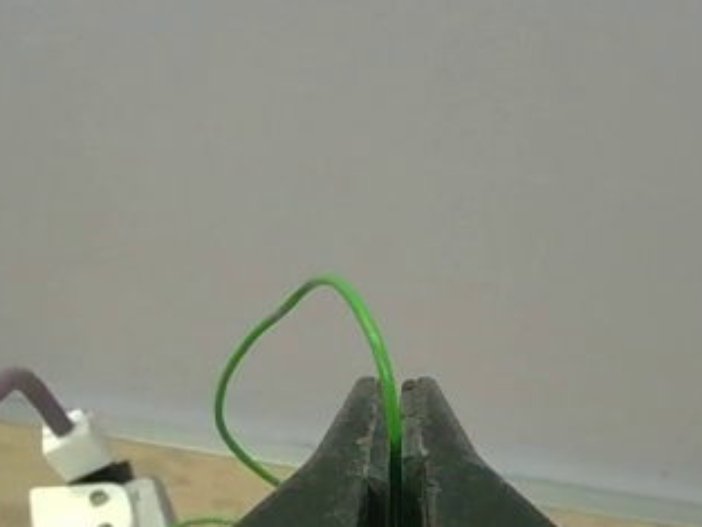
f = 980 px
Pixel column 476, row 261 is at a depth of 0.63 m.
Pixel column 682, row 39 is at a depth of 0.52 m.
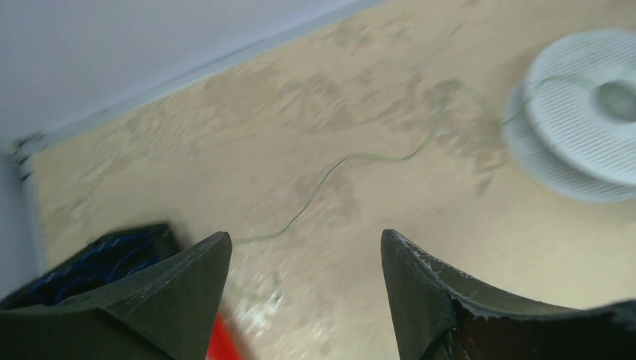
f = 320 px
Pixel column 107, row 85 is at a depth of 0.47 m.
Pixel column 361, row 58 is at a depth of 0.48 m.
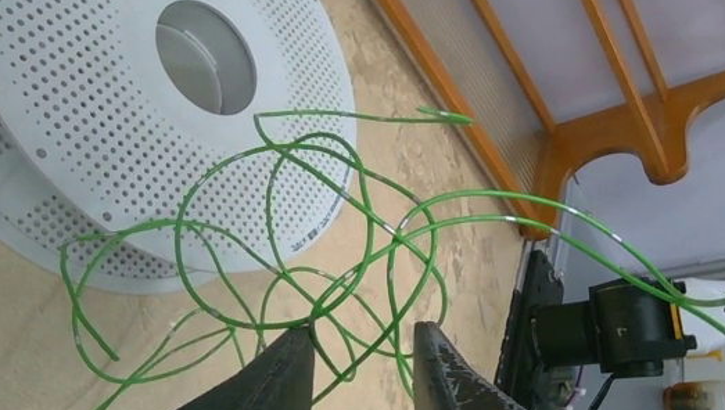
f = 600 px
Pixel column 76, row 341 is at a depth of 0.27 m.
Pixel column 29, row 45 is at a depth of 0.22 m.
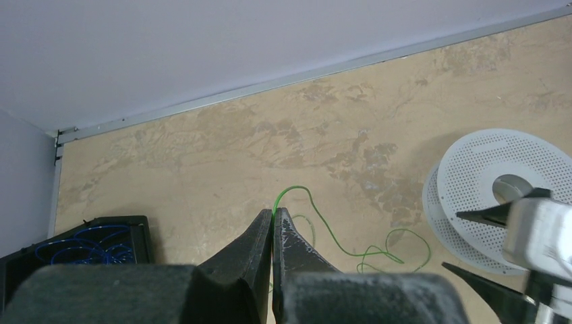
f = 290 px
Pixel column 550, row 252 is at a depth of 0.15 m.
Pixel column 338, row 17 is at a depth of 0.51 m.
